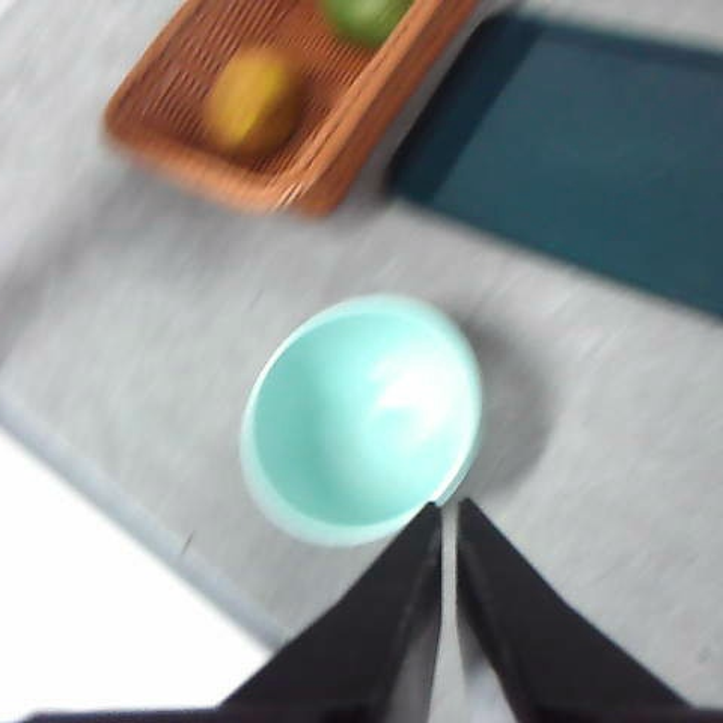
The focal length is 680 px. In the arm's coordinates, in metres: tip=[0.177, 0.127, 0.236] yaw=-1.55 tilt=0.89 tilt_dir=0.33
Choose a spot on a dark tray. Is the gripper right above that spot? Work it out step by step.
Dark tray: at (660, 172)
Where the gripper would land: (609, 631)
Error right in the image ≈ 0.053 m
Error up in the image ≈ 0.240 m
Image right, in the arm's axes = (cos(yaw), sin(yaw)) = (cos(-1.55), sin(-1.55)) = (0.021, -1.000)
Image up, in the arm's axes = (-sin(yaw), cos(yaw)) = (1.000, 0.021)
Move = error right · image right + error up · image up = 0.053 · (0.021, -1.000) + 0.240 · (1.000, 0.021) = (0.241, -0.048) m
New position = tip + move = (0.177, 0.127) + (0.241, -0.048) = (0.418, 0.079) m
Distance to move = √(0.241² + (-0.048)²) = 0.246 m
Lined up (within 0.02 m)? 0.246 ≥ 0.02, so no
